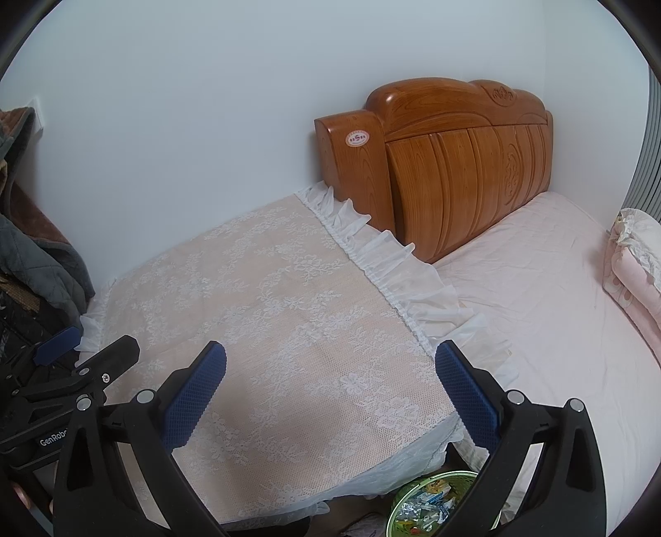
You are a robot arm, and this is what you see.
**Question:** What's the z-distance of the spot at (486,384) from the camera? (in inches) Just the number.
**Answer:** 2.7

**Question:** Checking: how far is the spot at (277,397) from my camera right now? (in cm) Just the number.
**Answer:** 29.4

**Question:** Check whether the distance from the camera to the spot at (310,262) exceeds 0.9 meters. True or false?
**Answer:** False.

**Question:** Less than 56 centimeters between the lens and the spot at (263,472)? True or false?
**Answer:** True.

